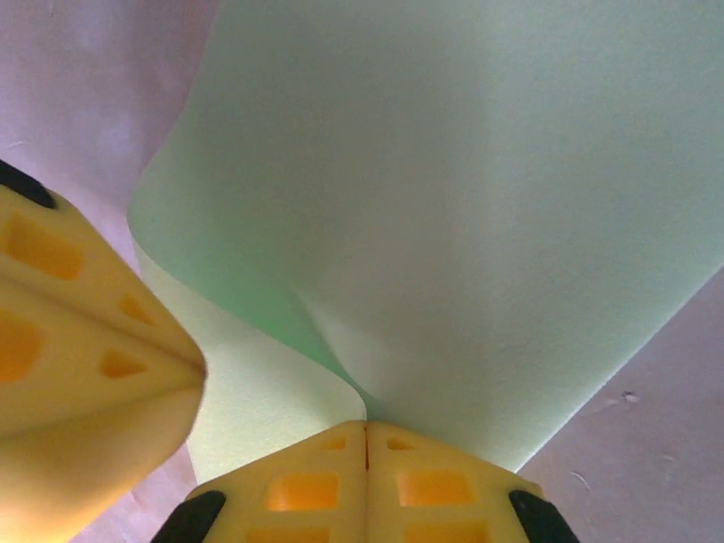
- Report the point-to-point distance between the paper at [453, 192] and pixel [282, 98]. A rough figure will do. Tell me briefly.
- Close to 4 cm.
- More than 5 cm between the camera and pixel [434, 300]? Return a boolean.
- true
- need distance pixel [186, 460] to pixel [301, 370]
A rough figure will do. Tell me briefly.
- About 5 cm apart.
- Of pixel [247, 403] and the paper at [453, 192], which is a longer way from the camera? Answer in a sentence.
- Pixel [247, 403] is the more distant one.
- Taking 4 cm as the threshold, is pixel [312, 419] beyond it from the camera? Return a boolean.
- true
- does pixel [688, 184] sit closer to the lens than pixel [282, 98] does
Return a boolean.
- true
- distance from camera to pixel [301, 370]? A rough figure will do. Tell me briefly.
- About 10 cm.
